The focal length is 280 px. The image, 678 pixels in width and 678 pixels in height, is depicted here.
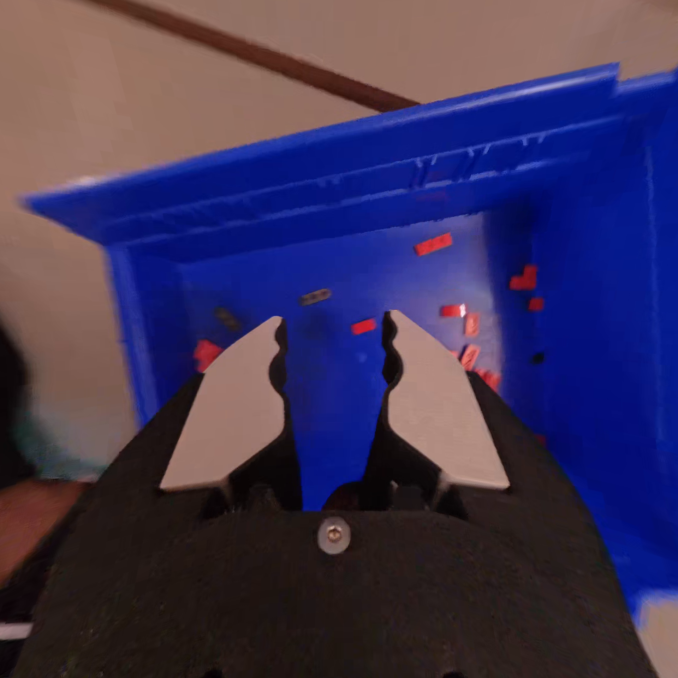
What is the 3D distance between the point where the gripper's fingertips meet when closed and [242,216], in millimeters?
82

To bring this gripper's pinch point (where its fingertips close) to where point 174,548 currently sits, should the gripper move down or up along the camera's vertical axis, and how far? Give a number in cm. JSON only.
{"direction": "down", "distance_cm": 4.5}

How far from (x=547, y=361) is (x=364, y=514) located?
0.20m

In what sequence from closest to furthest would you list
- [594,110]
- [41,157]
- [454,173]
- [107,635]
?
[107,635] < [594,110] < [454,173] < [41,157]

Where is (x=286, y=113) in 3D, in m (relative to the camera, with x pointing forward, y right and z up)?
(0.208, -0.038, 0.165)

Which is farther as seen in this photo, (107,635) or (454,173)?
(454,173)

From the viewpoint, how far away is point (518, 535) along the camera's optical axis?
53 millimetres

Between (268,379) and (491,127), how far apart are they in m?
0.14

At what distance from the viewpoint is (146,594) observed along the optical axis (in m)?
0.04

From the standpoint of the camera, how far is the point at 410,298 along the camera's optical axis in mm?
211

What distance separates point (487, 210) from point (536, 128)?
0.261 ft

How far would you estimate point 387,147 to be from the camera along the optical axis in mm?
122

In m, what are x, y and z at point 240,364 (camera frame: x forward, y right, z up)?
(0.095, -0.033, -0.009)

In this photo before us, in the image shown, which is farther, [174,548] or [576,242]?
[576,242]

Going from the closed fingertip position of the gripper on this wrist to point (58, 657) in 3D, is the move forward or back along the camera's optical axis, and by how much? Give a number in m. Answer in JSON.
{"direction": "back", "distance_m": 0.104}

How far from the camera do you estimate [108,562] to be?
50 mm

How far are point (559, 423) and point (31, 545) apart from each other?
0.37 metres

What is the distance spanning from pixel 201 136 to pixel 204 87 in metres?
0.03

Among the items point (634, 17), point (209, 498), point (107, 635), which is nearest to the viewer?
point (107, 635)

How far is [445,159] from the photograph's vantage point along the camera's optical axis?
134mm

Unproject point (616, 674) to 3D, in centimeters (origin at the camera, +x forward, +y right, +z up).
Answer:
(3.9, 3.8, -4.6)

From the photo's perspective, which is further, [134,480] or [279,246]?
[279,246]

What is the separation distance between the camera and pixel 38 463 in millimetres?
261

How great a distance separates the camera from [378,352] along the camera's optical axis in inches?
8.54

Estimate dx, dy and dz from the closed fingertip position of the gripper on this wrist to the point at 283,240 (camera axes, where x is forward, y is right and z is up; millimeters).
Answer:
(60, -38, 61)

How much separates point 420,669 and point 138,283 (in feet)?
0.72

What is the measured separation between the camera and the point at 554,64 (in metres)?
0.19
